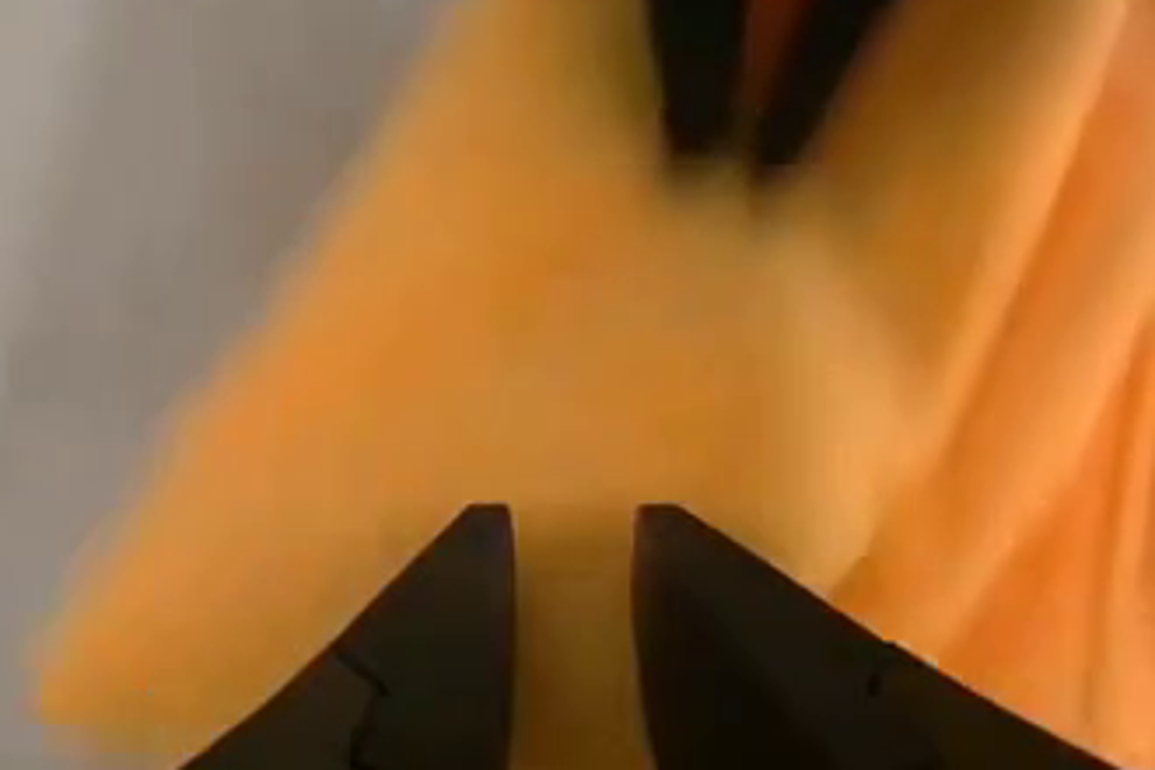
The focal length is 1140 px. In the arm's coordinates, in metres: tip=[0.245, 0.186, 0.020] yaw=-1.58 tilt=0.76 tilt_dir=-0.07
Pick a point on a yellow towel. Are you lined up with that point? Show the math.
Yellow towel: at (859, 358)
Going straight down, the gripper lands at: (572, 575)
Error right in the image ≈ 0.036 m
Error up in the image ≈ 0.026 m
Image right, in the arm's axes = (cos(yaw), sin(yaw)) = (cos(-1.58), sin(-1.58)) = (-0.009, -1.000)
Image up, in the arm's axes = (-sin(yaw), cos(yaw)) = (1.000, -0.009)
Move = error right * image right + error up * image up = 0.036 * (-0.009, -1.000) + 0.026 * (1.000, -0.009) = (0.026, -0.036) m
Target = tip + move = (0.245, 0.186) + (0.026, -0.036) = (0.271, 0.150) m
Length of the move = sqrt(0.026^2 + (-0.036)^2) = 0.044 m
Lined up (within 0.02 m)? 0.044 >= 0.02, so no
